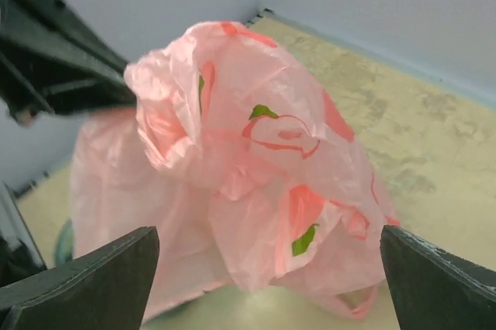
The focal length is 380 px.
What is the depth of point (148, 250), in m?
0.134
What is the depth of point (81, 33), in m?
0.243
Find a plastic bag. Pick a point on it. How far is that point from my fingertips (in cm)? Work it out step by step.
Where the fingertips would meet: at (267, 236), depth ≈ 14.8 cm
Plastic bag: at (303, 212), depth ≈ 29.2 cm
Ahead = object depth - fingertip depth = 29.2 - 14.8 = 14.4 cm
Right of the fingertips ≈ 2.5 cm
Down from the fingertips ≈ 0.7 cm
Total distance = sqrt(ahead^2 + right^2 + down^2) = sqrt(14.4^2 + 2.5^2 + 0.7^2) = 14.6 cm
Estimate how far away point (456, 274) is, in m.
0.092
